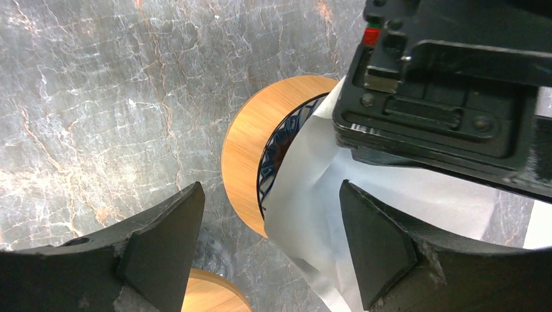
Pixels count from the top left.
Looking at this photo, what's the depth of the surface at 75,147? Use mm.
About 239 mm.
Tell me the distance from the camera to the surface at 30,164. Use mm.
About 232 mm.
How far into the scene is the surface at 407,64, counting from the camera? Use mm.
About 75 mm.
